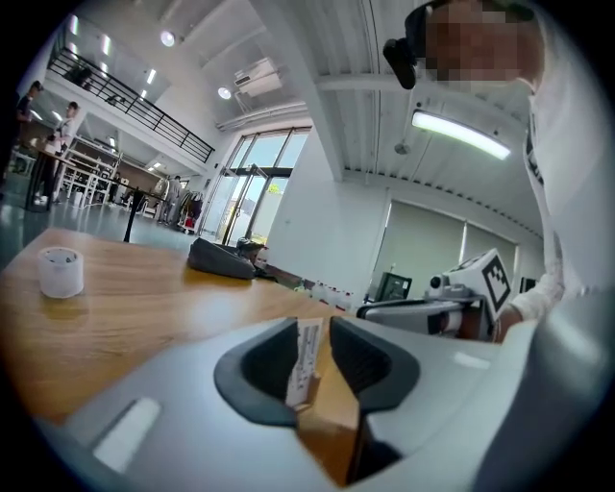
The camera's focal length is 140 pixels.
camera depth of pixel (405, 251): 2521 mm
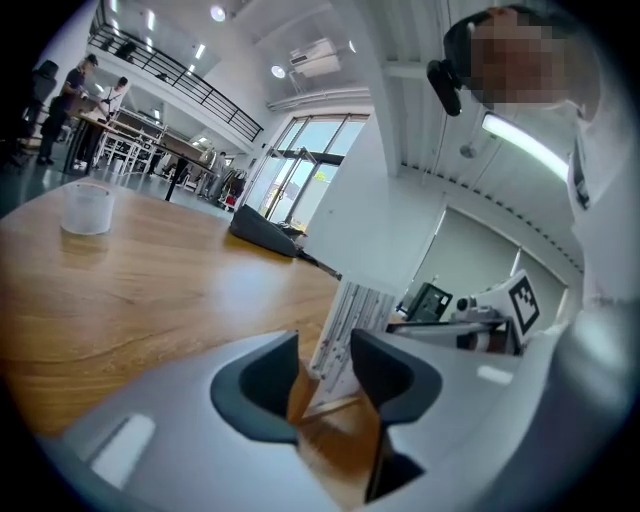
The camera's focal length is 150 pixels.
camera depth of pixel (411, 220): 2438 mm
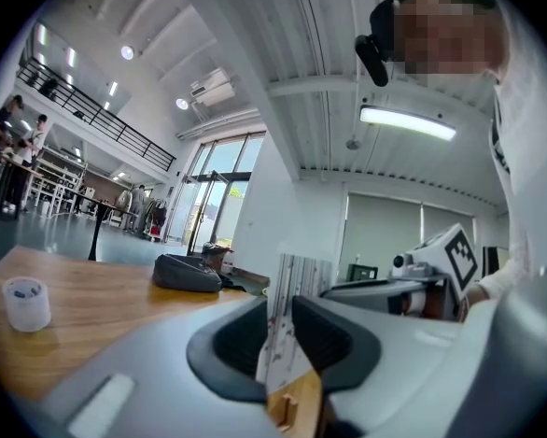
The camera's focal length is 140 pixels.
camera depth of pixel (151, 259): 2684 mm
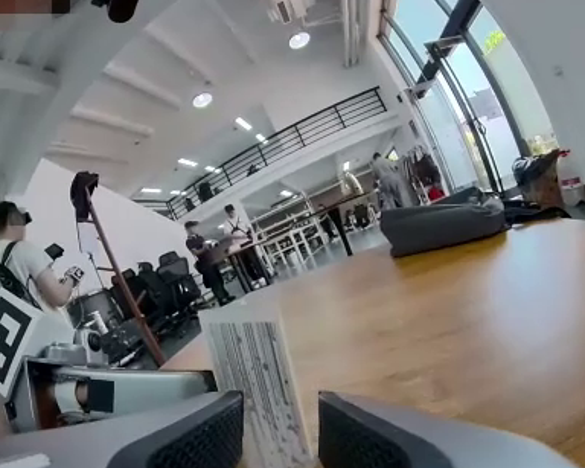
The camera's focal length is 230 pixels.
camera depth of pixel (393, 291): 400 mm
